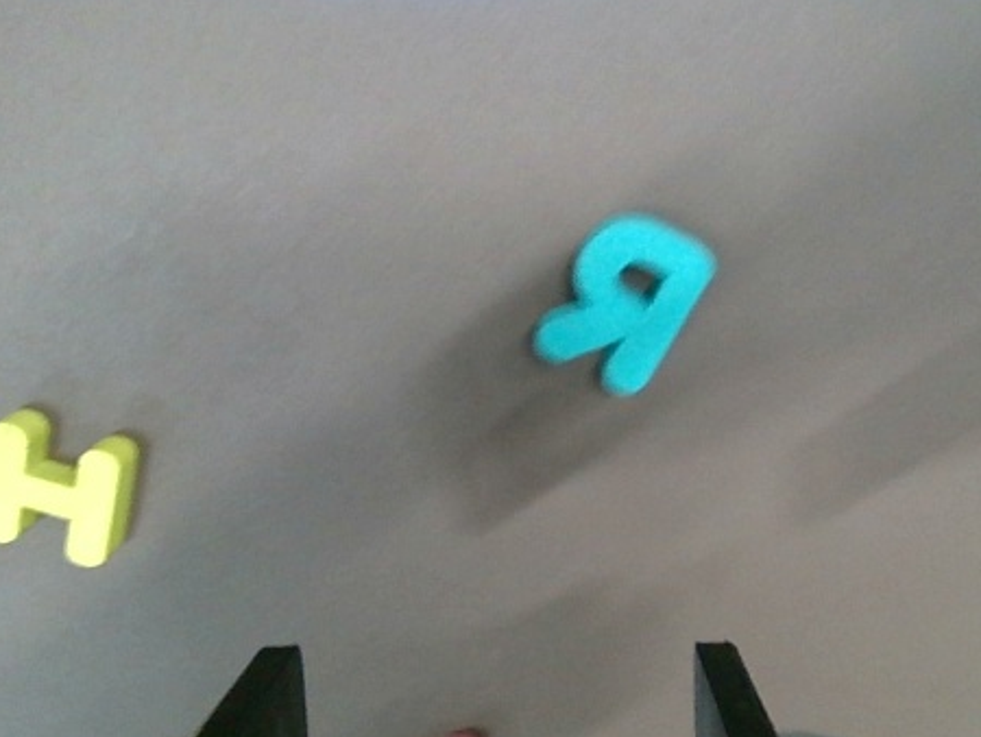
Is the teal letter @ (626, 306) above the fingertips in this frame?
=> yes
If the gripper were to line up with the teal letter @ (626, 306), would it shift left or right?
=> right
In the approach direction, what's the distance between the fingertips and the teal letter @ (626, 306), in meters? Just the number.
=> 0.017
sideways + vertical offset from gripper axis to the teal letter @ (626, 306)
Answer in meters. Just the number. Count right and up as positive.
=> 0.026, 0.070
